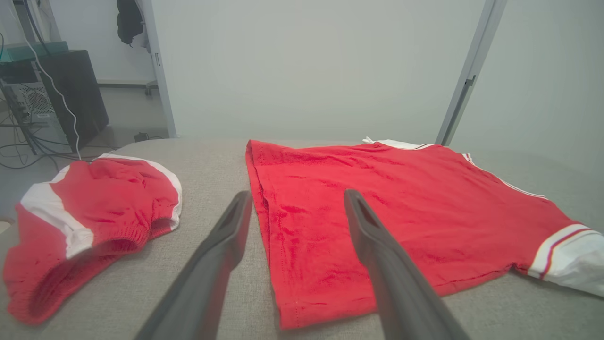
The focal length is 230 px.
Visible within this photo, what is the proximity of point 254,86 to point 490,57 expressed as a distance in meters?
0.776

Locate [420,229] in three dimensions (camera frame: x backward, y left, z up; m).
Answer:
(-0.278, -0.142, -0.059)

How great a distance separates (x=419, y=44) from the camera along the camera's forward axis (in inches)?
27.46

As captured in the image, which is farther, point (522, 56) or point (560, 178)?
point (522, 56)

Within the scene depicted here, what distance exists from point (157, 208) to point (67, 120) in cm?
130.4

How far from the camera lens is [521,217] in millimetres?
302

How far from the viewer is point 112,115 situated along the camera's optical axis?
1.740 metres

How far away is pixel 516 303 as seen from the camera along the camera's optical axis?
218mm

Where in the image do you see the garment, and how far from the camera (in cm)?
(387, 212), 29.6 cm

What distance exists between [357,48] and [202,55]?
1.540 ft

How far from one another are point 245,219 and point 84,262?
21.3cm

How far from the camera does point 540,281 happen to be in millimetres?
235

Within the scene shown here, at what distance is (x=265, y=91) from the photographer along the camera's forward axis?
0.748 meters

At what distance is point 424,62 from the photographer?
725mm

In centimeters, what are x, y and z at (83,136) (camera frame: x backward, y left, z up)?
(-118.0, 116.6, 24.0)

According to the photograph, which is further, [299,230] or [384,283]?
[299,230]

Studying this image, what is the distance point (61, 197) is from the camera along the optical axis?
26.8cm

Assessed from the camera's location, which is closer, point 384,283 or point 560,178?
point 384,283
